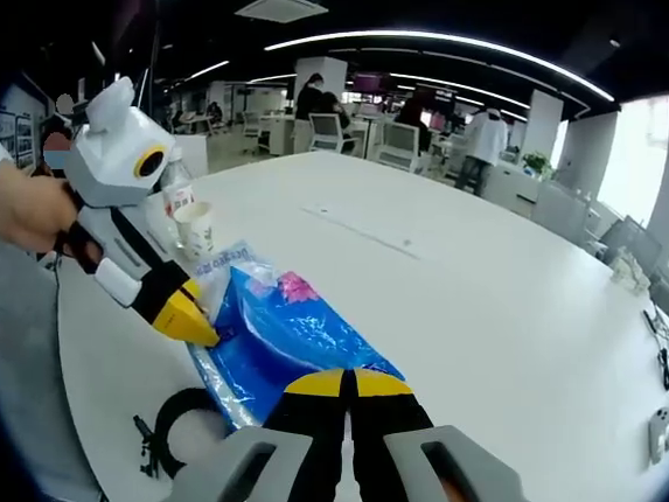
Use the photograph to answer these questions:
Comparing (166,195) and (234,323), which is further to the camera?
(166,195)

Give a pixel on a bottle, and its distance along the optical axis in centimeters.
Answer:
(173, 181), 32.9 centimeters

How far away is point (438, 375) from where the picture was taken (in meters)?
0.228

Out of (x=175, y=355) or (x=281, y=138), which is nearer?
(x=175, y=355)

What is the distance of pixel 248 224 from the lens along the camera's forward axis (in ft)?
1.554

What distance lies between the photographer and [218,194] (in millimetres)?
610

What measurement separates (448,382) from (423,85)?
3.553 meters

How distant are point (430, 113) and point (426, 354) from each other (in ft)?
10.836

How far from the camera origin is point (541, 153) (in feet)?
11.200

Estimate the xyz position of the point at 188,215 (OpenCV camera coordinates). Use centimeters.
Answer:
(-24.4, -6.1, 35.6)

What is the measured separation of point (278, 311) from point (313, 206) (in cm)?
44.1

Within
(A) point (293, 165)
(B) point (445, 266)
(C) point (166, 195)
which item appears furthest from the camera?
(A) point (293, 165)

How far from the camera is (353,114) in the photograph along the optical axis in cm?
334.7

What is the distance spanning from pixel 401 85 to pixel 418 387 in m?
6.246

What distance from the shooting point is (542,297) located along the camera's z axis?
0.348 meters

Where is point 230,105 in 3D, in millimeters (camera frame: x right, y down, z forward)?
(-2566, -3559, 4852)

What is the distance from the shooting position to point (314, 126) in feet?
9.199

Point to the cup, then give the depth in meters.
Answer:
(195, 228), 0.324 meters

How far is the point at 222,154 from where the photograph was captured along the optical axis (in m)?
4.298
